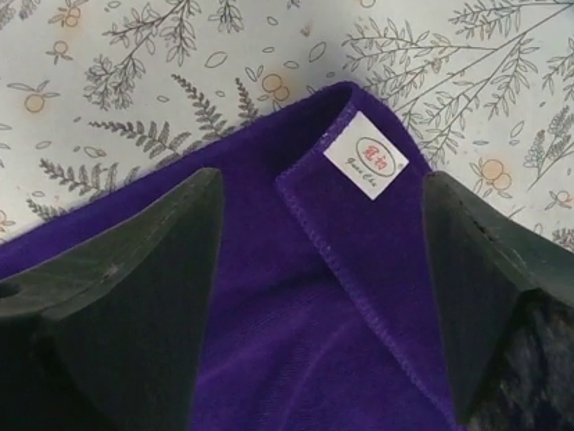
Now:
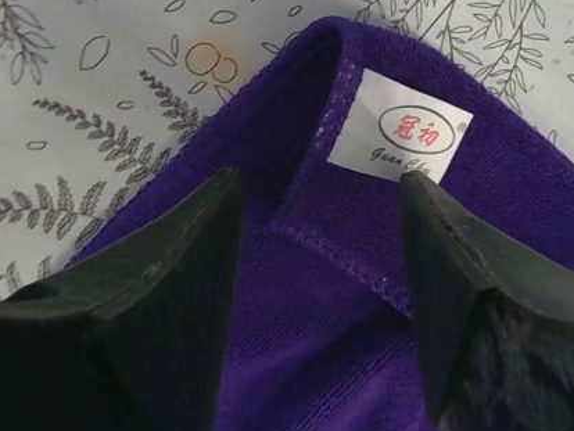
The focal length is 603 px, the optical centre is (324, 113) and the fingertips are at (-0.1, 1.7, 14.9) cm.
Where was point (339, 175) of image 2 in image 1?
[326, 166]
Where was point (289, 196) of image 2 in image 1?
[289, 170]
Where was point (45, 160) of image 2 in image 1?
[163, 109]
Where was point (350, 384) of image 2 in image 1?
[282, 312]
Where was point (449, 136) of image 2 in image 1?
[392, 169]
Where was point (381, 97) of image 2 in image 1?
[362, 129]
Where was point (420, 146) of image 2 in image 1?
[375, 167]
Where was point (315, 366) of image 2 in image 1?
[267, 295]
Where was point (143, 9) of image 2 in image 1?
[251, 46]
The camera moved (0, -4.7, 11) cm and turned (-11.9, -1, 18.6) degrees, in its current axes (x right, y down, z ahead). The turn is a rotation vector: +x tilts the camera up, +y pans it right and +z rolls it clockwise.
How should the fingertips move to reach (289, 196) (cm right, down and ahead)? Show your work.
Match in image 1: (289, 170)
Lens distortion: small
Corrected for the turn = (289, 170) rotated by (11.9, 1, -18.6) degrees = (299, 53)
Shift in y = 53 − 196 = -143 px
Pixels from centre = 53 − 113 = -60 px
Depth = (focal length × move down − pixels from centre × move ahead) ÷ shift = (603 × (-4.7) − (-60) × 11) ÷ (-143) = (-2834.1 − (-660)) ÷ (-143) = -2174.1 ÷ (-143) = 15.2 cm
Right of the camera = (x − centre x) × depth ÷ focal length = (289 − 324) × 15.2 ÷ 603 = -0.9 cm
Down from the camera = (y − centre y) × depth ÷ focal length = (196 − 113) × 15.2 ÷ 603 = 2.1 cm
From the fingertips = (right, down, depth) − fingertips = (-0.9, 2.1, 15.2) − (-0.1, 1.7, 14.9) = (-0.8, 0.4, 0.3) cm
Between the fingers? yes
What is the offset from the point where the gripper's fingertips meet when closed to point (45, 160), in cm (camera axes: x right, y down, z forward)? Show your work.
Match in image 1: (163, 109)
Lens distortion: small
Corrected for the turn = (163, 109) rotated by (11.9, 1, -18.6) degrees = (159, 35)
Shift in y = 35 − 160 = -125 px
Pixels from centre = 35 − 113 = -78 px
Depth = (focal length × move down − pixels from centre × move ahead) ÷ shift = (603 × (-4.7) − (-78) × 11) ÷ (-125) = (-2834.1 − (-858)) ÷ (-125) = -1976.1 ÷ (-125) = 15.8 cm
Right of the camera = (x − centre x) × depth ÷ focal length = (45 − 324) × 15.8 ÷ 603 = -7.3 cm
Down from the camera = (y − centre y) × depth ÷ focal length = (160 − 113) × 15.8 ÷ 603 = 1.2 cm
From the fingertips = (right, down, depth) − fingertips = (-7.3, 1.2, 15.8) − (-0.1, 1.7, 14.9) = (-7.2, -0.5, 0.9) cm
Between the fingers? no
